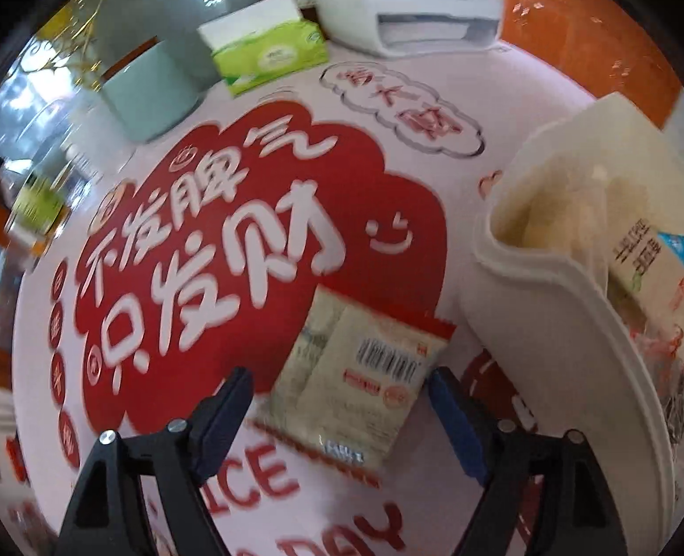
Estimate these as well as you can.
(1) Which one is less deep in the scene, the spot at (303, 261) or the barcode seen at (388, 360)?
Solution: The barcode seen at (388, 360).
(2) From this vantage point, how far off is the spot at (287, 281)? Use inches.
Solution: About 5.7 in.
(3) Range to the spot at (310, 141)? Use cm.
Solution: About 19.4 cm.
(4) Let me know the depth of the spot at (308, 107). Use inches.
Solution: About 8.6 in.
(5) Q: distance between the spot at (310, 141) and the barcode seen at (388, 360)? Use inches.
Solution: About 6.8 in.
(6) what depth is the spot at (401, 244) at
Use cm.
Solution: About 14.6 cm.
